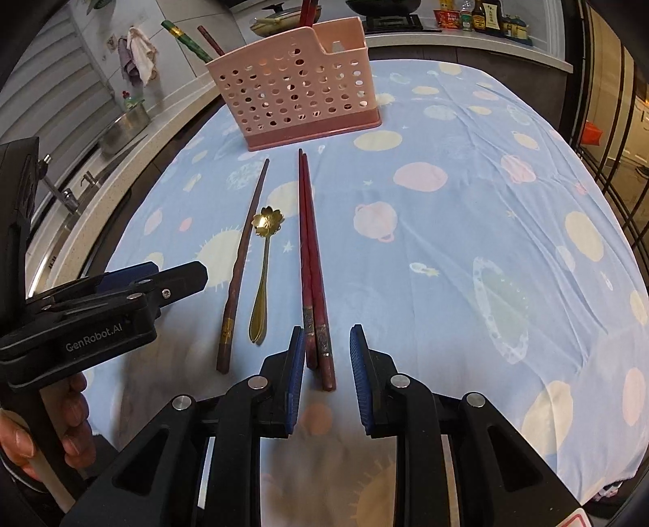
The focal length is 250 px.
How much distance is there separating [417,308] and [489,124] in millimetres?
272

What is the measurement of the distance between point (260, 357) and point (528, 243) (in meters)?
0.210

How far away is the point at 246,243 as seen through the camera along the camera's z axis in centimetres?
20.9

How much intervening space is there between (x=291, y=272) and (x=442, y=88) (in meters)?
0.404

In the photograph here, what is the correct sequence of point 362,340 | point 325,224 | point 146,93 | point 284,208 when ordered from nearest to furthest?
point 362,340, point 325,224, point 284,208, point 146,93

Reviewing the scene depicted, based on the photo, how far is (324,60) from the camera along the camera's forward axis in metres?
0.196

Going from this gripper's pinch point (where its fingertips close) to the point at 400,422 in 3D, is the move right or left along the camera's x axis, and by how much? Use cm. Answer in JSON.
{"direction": "right", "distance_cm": 2.1}

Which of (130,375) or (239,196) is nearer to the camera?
(130,375)

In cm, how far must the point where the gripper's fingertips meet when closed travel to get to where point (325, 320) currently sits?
2.5

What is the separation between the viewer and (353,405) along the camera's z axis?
0.410 ft

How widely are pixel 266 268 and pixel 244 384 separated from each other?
0.410 feet

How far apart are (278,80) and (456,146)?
0.678 feet

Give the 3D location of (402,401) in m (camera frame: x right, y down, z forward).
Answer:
(0.024, 0.040, 0.069)

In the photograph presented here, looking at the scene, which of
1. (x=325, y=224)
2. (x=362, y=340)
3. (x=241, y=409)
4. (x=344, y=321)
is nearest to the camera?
(x=241, y=409)

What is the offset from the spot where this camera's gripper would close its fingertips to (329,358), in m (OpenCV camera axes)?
(0.001, 0.013, 0.011)

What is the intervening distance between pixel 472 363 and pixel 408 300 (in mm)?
56

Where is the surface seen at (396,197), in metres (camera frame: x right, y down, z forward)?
(0.057, -0.062, 0.195)

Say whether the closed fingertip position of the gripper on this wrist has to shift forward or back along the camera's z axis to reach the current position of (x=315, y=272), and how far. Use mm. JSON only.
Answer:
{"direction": "forward", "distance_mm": 45}

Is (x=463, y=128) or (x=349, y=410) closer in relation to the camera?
(x=349, y=410)

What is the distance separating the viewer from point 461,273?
148 mm

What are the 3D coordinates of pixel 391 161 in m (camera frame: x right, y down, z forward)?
(0.063, -0.107, 0.221)

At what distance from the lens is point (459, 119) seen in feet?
0.796

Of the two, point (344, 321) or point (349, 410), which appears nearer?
point (349, 410)

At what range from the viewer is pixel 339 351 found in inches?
5.67

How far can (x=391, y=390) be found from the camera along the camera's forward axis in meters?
0.073

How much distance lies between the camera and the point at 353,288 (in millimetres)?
164

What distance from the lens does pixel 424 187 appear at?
0.637ft
